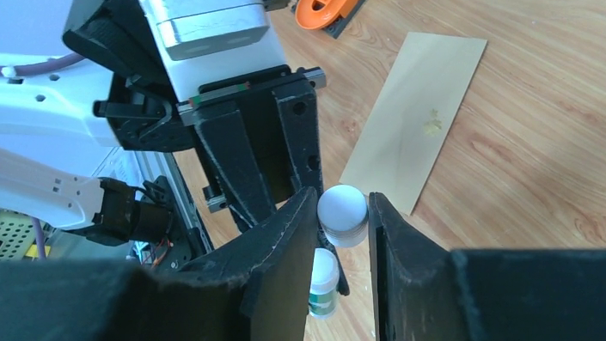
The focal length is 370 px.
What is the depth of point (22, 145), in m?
0.71
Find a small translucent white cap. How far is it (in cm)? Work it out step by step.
Pixel: (343, 204)
Opposite edges: (342, 185), (342, 246)
Apparent size = 246 - 185 = 61 px
True size ≈ 2.5 cm
Depth = focal length · true size / apparent size = 370 · 2.5 / 61 = 15.2 cm
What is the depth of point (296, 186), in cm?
20.5
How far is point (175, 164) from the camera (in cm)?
68.2
